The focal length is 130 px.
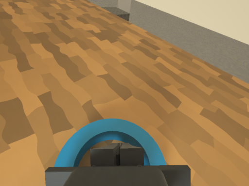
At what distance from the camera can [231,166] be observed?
169mm

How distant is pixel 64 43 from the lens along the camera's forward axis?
1.073 feet

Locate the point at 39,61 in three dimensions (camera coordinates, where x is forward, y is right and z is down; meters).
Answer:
(0.265, -0.174, -0.065)

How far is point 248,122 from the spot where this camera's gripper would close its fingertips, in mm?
235

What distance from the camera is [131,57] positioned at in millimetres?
324

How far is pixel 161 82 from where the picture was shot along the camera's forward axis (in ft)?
0.89

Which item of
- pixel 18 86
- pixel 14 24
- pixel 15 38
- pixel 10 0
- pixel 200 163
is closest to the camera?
pixel 200 163

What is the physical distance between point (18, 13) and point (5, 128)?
0.44 metres

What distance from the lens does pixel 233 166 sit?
0.17 meters

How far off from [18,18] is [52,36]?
0.520 feet

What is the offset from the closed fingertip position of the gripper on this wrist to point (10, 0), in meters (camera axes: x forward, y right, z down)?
(0.353, -0.436, -0.423)

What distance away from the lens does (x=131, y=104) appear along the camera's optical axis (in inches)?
8.58

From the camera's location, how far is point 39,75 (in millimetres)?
236

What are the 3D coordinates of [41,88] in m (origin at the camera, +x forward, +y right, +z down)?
(0.216, -0.139, -0.008)

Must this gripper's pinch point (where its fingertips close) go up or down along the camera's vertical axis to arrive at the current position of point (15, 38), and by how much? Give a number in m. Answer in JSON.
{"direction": "up", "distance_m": 0.195}

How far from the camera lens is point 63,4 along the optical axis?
560 mm

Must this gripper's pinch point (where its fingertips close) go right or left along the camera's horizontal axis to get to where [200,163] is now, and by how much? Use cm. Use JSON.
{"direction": "right", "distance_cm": 10.1}

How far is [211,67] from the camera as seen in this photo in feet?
1.14

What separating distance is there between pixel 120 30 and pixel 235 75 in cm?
242.6

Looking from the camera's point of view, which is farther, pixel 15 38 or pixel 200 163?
pixel 15 38

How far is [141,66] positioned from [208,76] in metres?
0.16

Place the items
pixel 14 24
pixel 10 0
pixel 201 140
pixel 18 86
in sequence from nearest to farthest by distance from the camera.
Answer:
pixel 201 140 → pixel 18 86 → pixel 14 24 → pixel 10 0

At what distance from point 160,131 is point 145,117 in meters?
0.03

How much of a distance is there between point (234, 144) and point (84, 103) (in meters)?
0.23

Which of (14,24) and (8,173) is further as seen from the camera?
(14,24)

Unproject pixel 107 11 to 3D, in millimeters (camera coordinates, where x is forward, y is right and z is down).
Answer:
(574, -76, -362)

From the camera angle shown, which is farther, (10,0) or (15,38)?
(10,0)
